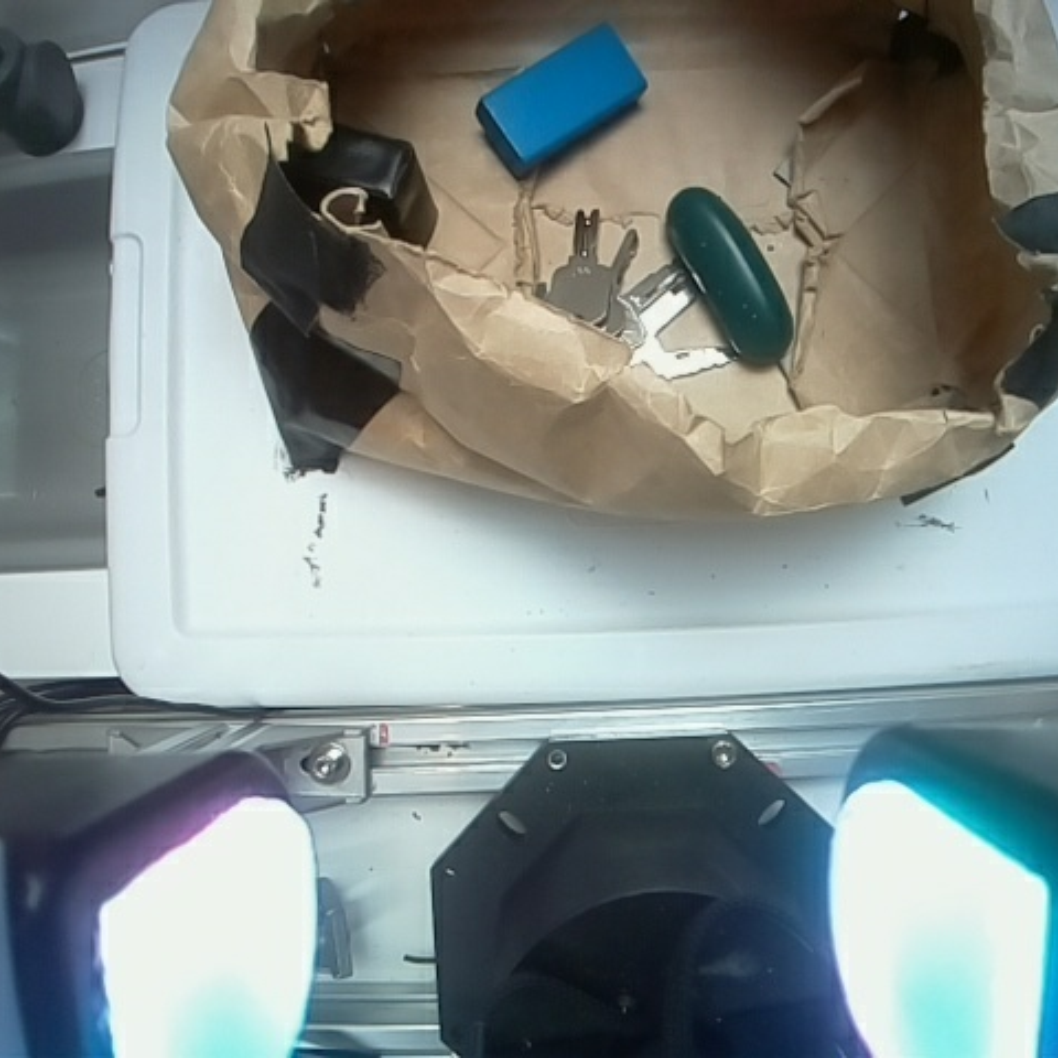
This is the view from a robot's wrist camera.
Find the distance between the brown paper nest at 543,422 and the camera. It's roughly 18.1 centimetres from the lens.
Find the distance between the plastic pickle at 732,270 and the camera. It's roughly 26.5 centimetres from the lens.
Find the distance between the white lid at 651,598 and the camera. It's roughly 28.0 centimetres from the lens.
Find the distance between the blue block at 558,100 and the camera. It's roughly 27.0 centimetres from the lens.
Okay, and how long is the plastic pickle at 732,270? Maybe 7.4 centimetres.
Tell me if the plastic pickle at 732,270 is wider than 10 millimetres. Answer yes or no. Yes
